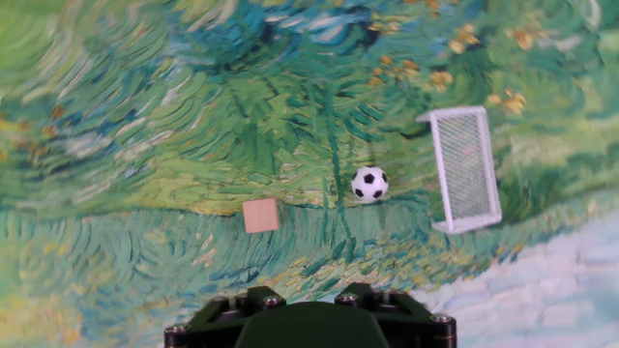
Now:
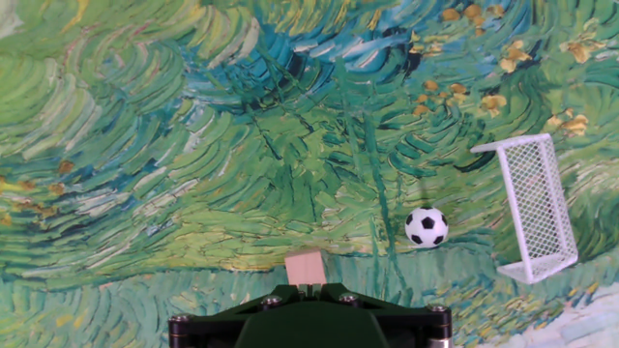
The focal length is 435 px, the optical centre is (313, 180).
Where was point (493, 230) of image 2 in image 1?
[431, 192]
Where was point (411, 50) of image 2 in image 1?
[371, 28]
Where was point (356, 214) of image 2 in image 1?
[311, 170]
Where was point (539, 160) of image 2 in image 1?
[476, 132]
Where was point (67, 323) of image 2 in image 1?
[52, 250]
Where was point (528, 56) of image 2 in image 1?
[476, 40]
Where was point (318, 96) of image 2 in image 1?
[285, 63]
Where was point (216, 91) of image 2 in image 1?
[193, 52]
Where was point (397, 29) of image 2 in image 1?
[361, 8]
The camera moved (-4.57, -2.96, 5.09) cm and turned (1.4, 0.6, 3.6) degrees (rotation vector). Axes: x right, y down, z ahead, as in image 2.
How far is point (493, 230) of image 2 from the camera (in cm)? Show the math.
Match in image 1: (431, 192)
Lens distortion: small
Without the rotation = (431, 192) rotated by (-1.4, -0.6, -3.6) degrees = (427, 195)
Shift in x = 427 − 493 = -66 px
Pixels from centre = 427 − 313 = 114 px
Depth = (focal length × move right − pixels from centre × move ahead) ÷ shift = (435 × (-4.57) − 114 × 5.09) ÷ (-66) = (-1987.95 − 580.26) ÷ (-66) = -2568.21 ÷ (-66) = 38.9 cm
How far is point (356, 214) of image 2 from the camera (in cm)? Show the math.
Match in image 1: (311, 170)
Lens distortion: small
Without the rotation = (311, 170) rotated by (-1.4, -0.6, -3.6) degrees = (306, 181)
Shift in x = 306 − 356 = -50 px
Pixels from centre = 306 − 313 = -7 px
Depth = (focal length × move right − pixels from centre × move ahead) ÷ shift = (435 × (-4.57) − (-7) × 5.09) ÷ (-50) = (-1987.95 − (-35.63)) ÷ (-50) = -1952.32 ÷ (-50) = 39.0 cm
